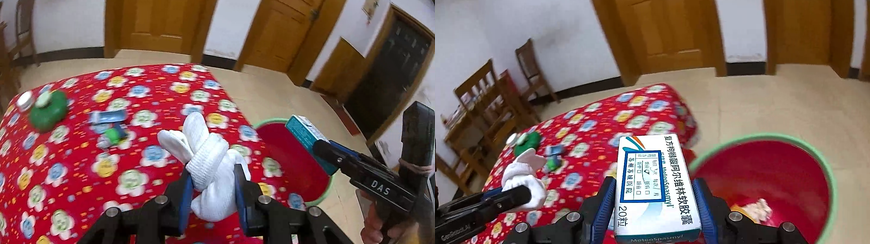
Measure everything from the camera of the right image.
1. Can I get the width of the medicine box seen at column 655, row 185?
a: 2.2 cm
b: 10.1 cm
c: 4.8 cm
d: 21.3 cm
c
